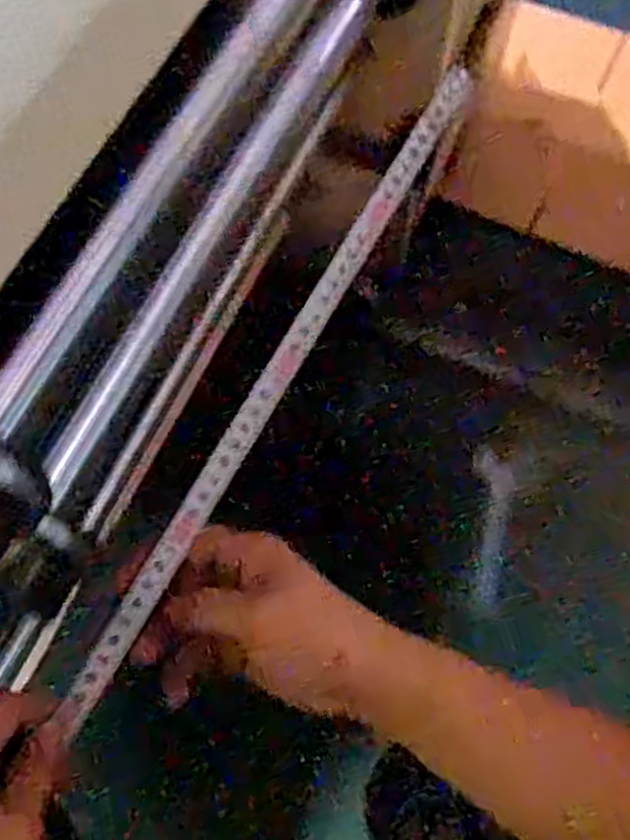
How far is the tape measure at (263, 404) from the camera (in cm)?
41.5
